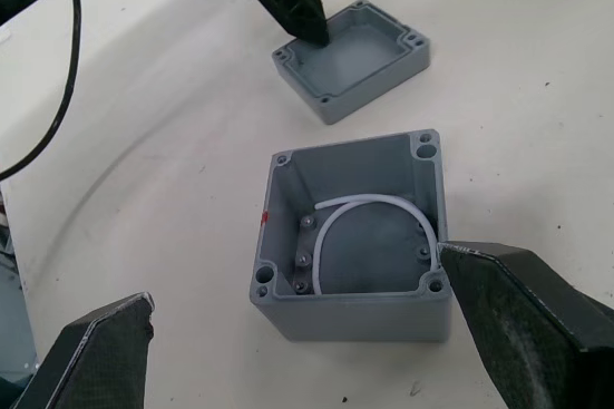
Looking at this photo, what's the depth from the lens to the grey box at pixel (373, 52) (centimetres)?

27.9 centimetres

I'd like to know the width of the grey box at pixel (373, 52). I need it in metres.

0.077 metres

